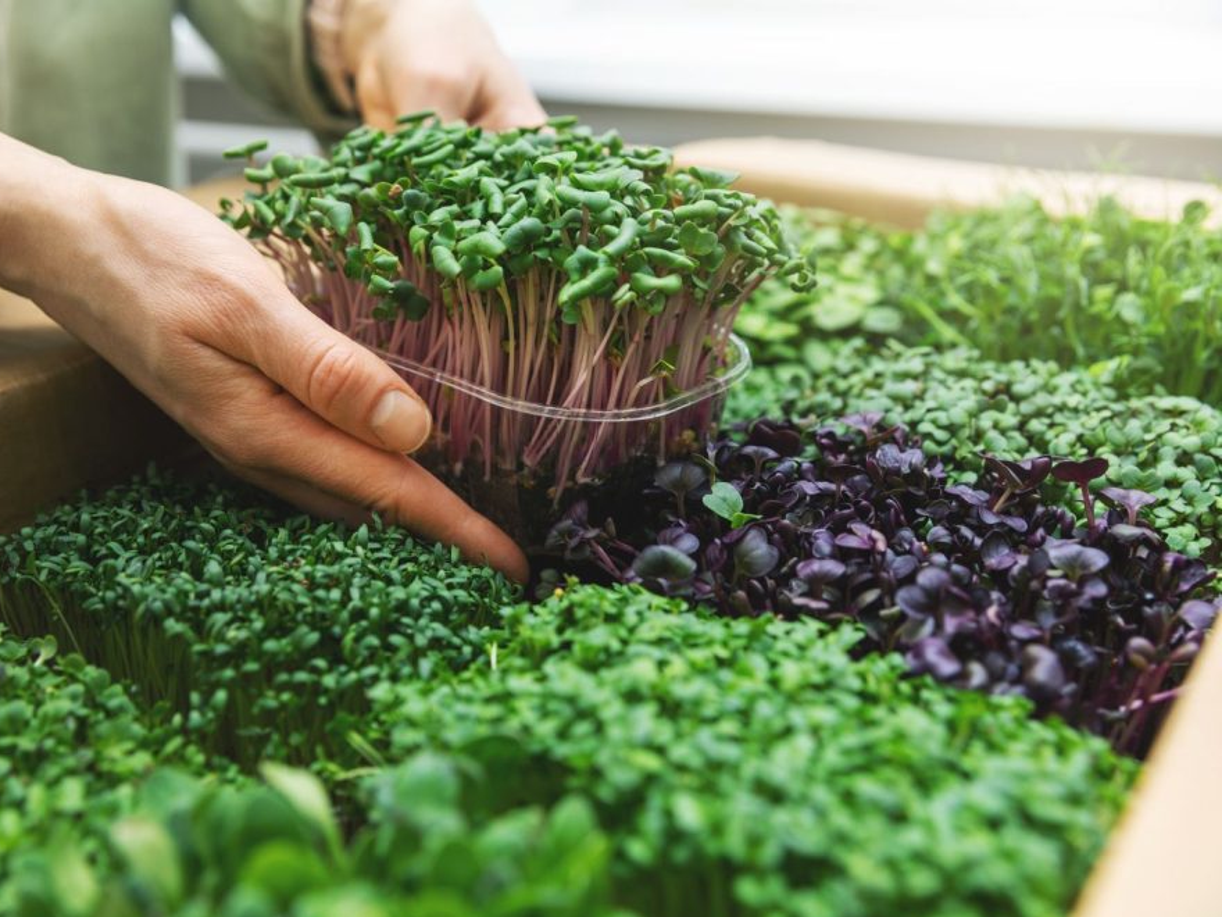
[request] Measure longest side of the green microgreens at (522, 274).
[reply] 130 millimeters
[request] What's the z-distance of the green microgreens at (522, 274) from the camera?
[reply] 321 millimeters
